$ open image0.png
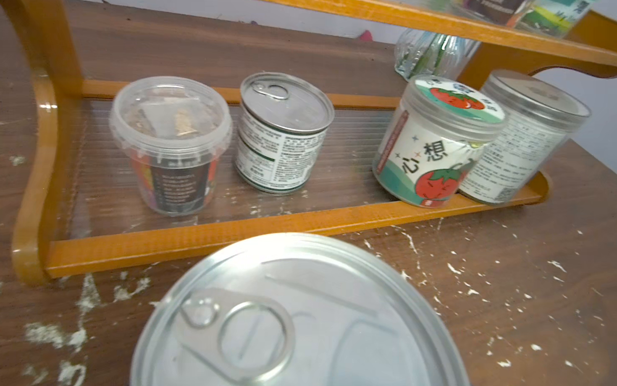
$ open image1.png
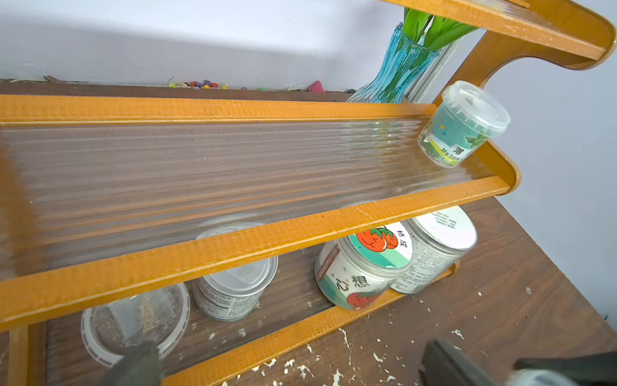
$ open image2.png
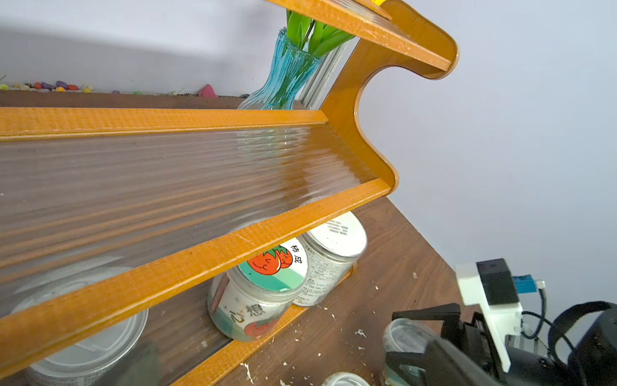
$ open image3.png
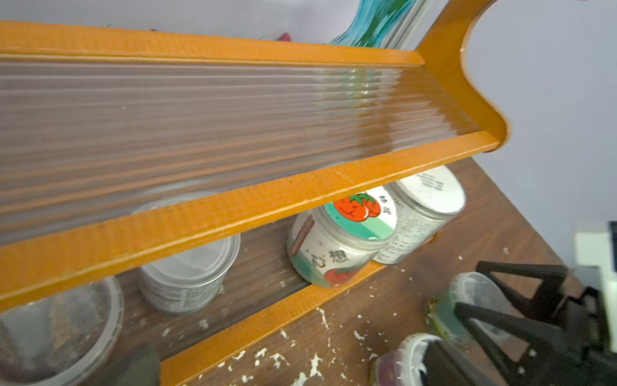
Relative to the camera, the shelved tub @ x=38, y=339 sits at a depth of 14cm.
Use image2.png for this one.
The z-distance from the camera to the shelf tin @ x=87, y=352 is 17cm.
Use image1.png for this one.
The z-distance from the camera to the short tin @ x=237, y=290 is 24cm.
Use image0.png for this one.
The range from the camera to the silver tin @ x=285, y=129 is 20cm.
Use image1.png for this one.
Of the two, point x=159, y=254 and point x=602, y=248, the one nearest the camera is point x=159, y=254.
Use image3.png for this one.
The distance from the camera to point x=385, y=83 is 29cm.
